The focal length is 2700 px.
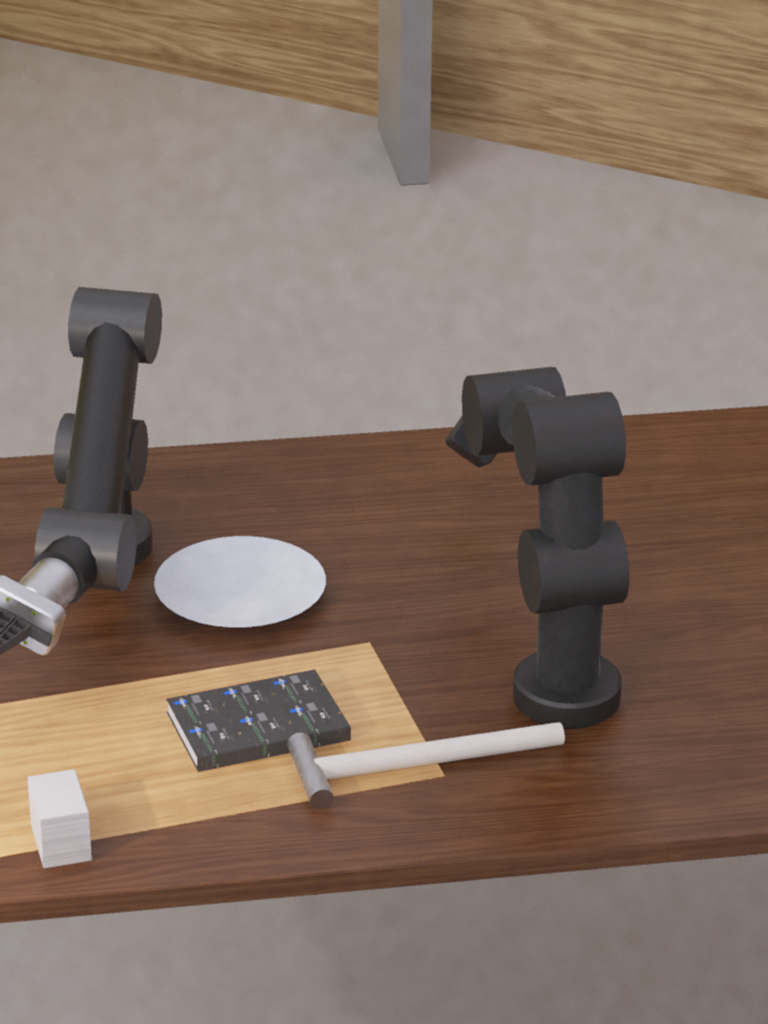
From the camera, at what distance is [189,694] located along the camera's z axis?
310.9cm

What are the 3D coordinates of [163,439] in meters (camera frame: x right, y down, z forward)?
(-0.417, -0.137, 5.108)

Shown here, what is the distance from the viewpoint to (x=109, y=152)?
20.646ft

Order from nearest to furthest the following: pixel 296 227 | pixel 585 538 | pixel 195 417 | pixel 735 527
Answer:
pixel 585 538
pixel 735 527
pixel 195 417
pixel 296 227

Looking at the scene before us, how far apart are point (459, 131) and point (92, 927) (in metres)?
2.999

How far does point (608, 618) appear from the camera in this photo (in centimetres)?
329.2

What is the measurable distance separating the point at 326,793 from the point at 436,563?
53.0cm

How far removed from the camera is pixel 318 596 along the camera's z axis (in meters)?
3.293

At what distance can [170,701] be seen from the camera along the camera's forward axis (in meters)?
3.097

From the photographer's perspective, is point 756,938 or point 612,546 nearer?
point 612,546

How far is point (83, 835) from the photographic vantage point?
2.853 meters

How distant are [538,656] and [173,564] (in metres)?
0.520

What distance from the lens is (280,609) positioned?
10.796ft

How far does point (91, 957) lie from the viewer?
3.810m

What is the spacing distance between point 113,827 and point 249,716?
0.758 feet

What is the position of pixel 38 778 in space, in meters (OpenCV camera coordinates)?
(-0.369, 0.285, 2.889)

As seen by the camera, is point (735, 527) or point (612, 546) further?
point (735, 527)
